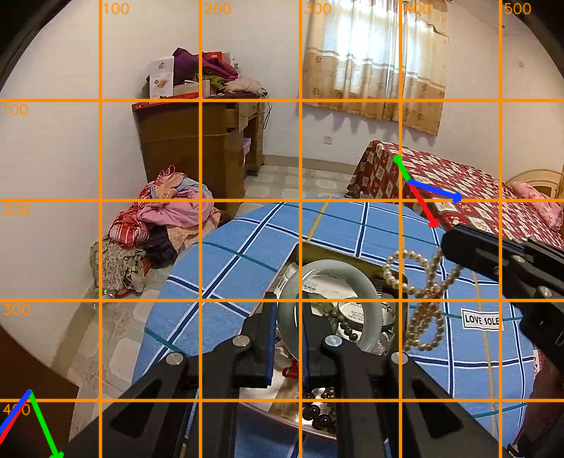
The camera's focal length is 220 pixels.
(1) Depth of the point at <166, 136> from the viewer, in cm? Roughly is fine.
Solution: Around 97 cm
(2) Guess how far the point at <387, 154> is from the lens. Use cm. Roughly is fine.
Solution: Around 97 cm
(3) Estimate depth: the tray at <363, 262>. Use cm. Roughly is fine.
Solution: Around 25 cm
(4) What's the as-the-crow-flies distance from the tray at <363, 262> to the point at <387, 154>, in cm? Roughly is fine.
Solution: Around 98 cm
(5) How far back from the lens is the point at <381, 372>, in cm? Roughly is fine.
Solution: Around 6 cm
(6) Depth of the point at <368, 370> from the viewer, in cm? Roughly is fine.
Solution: Around 6 cm
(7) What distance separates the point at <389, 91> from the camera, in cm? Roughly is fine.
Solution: Around 151 cm
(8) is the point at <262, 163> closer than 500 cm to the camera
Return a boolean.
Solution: True
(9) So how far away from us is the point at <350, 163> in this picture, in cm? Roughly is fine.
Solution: Around 215 cm
